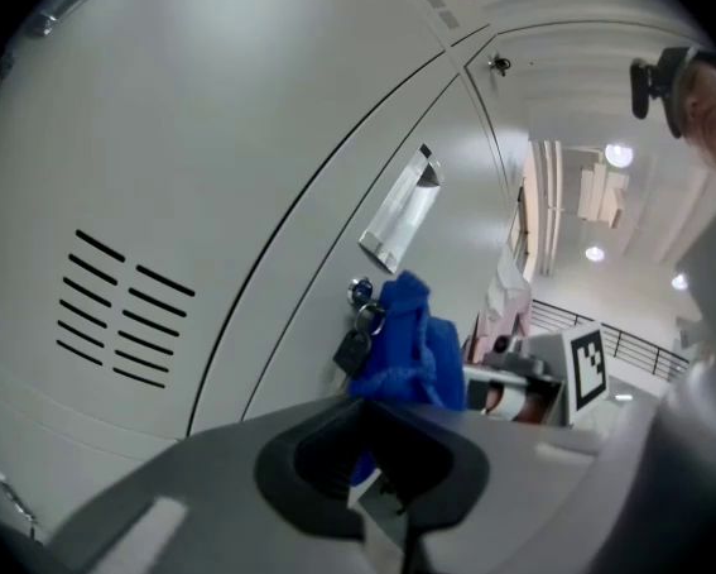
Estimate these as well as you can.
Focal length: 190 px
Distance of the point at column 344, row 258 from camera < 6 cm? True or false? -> false
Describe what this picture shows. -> A gripper's wide-angle view shows pale grey metal lockers with a blue cloth by a lock, and a bright room with ceiling lights and a railing in the background.
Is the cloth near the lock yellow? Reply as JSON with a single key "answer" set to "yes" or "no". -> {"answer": "no"}
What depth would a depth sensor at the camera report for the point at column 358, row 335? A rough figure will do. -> about 11 cm
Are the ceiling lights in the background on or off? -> They are on.
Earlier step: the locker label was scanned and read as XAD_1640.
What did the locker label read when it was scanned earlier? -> XAD_1640
